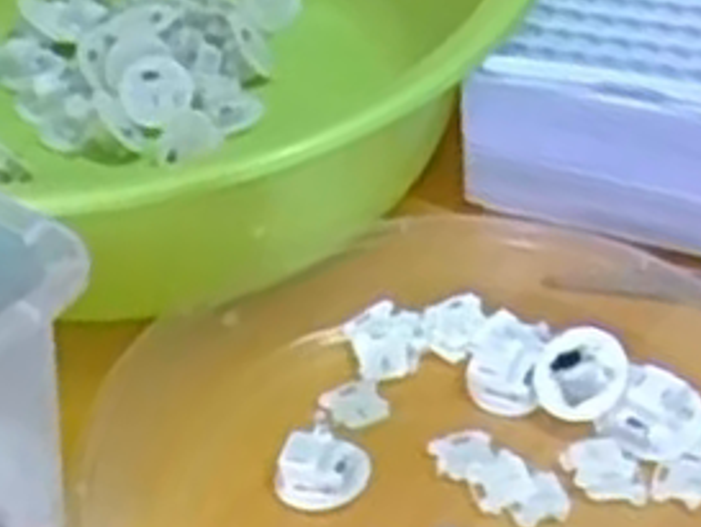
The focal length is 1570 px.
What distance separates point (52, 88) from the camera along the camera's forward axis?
0.704m

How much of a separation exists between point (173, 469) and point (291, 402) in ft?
0.193

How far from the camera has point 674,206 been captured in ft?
1.954

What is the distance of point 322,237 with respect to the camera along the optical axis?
59.6 cm

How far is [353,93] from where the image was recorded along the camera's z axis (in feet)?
2.479

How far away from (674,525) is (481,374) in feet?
0.282

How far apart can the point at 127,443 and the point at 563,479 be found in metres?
0.148

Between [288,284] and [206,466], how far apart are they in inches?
3.75

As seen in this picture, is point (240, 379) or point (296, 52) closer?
point (240, 379)

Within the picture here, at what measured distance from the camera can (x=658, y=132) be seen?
0.577m

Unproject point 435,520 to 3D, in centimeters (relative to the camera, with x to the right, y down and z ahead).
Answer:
(2.9, 8.6, 52.4)

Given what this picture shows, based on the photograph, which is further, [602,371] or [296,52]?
[296,52]

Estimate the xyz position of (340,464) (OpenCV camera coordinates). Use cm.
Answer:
(-0.3, 6.8, 52.8)

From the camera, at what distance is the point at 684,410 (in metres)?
0.534

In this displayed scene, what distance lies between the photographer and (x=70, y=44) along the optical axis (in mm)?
726

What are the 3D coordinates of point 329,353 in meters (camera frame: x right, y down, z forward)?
(-0.008, 0.033, 0.580)

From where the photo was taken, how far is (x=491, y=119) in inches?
23.86

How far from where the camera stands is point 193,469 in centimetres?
53.5

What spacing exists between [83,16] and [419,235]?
239 mm

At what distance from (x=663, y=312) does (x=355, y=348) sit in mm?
114
